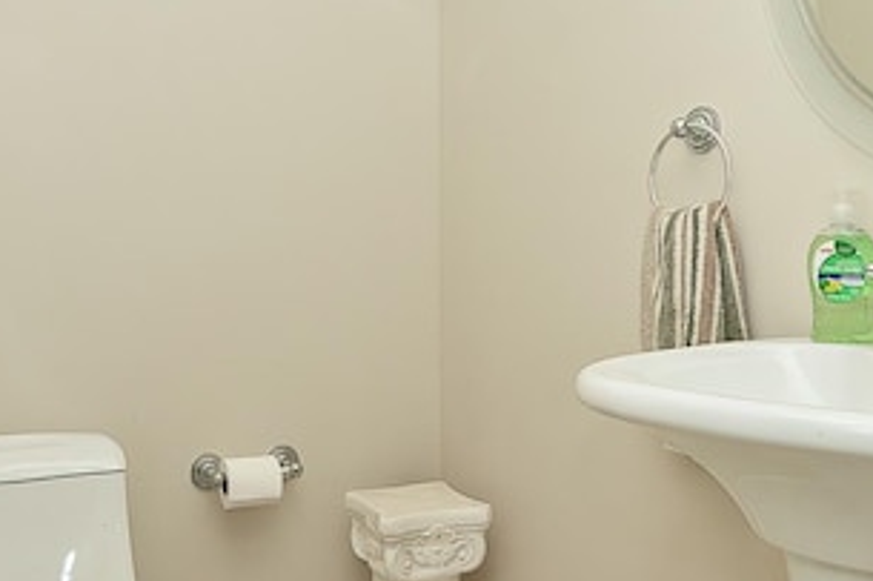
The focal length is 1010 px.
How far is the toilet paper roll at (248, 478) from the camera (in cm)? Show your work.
Edge pixels: (223, 482), (285, 482)
Physical size: about 12.1 cm
Size in the image = 285 - 223 = 62 px
Depth = focal length * physical size / size in the image = 1010 * 12.1 / 62 = 197.1 cm
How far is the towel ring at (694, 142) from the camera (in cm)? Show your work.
Edge pixels: (684, 112), (684, 204)
Physical size: about 14.3 cm
Size in the image = 204 - 112 = 92 px
Depth = focal length * physical size / size in the image = 1010 * 14.3 / 92 = 157.0 cm
